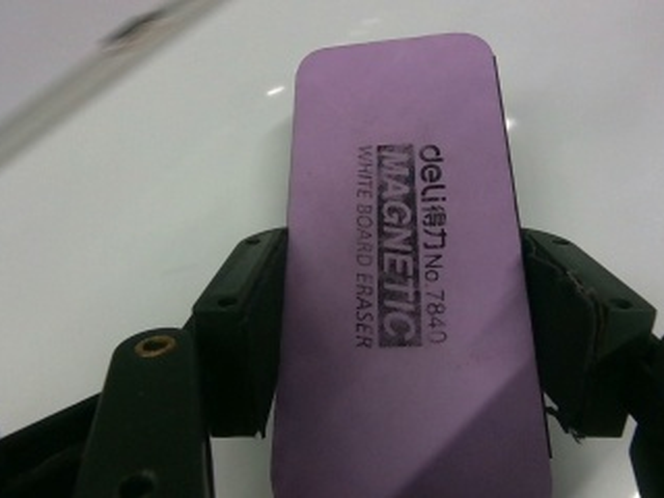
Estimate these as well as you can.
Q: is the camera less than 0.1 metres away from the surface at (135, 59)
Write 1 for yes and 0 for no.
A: 0
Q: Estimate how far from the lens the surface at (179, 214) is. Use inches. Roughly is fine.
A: About 6 inches from the camera.
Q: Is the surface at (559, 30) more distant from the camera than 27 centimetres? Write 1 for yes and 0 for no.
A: 0
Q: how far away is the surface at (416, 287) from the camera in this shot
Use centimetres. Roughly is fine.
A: Looks like 8 centimetres.
